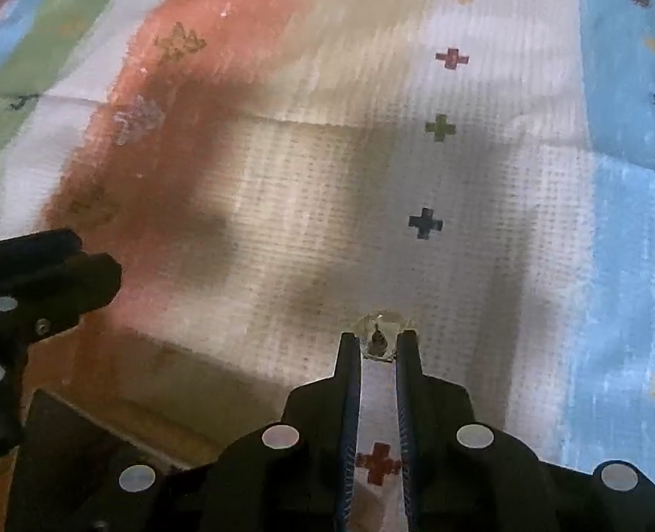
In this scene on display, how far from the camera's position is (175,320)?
0.226 metres

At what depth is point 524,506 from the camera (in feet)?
0.204

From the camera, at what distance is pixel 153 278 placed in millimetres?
234

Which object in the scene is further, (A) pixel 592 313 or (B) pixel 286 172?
(B) pixel 286 172

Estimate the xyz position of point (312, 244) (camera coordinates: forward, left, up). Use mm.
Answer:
(229, 8, 11)

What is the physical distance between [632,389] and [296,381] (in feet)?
0.518

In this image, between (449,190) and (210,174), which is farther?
(210,174)

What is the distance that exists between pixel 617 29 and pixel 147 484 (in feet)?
1.158

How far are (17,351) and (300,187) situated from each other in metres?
0.172

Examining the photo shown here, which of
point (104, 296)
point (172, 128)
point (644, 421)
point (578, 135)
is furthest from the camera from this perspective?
point (172, 128)

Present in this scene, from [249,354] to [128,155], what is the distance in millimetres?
148

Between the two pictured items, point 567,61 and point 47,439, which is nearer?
point 47,439

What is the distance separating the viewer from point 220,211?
24.3 cm

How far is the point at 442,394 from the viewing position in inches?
3.84

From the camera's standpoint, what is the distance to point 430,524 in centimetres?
7.1

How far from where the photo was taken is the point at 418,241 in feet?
0.718

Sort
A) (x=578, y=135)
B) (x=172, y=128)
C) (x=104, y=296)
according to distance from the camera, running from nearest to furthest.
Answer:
(x=104, y=296), (x=578, y=135), (x=172, y=128)

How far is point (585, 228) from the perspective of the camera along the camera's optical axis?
0.202m

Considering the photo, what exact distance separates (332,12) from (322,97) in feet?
0.257

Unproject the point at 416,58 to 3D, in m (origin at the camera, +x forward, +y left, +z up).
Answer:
(0.257, -0.052, 0.126)

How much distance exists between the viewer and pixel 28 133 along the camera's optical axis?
28.8cm

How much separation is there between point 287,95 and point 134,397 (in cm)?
18.9

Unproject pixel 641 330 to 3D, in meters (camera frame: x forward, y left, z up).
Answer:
(0.184, -0.148, -0.034)
